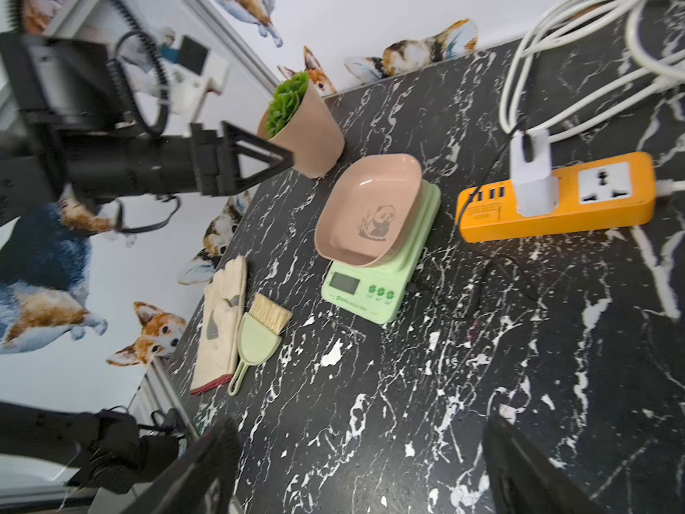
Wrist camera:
How far left/right must the TCP travel to sit in line with the white charger at (533, 181)? Round it.
Estimate: 14 cm to the right.
Given the wrist camera frame, should the end effector be moved up or down to point directly at the white charger at (533, 181)?
Move up in the image.
By how much should the gripper move forward to bring its tips level with the white charger at (533, 181)? Round it.
18 cm forward.
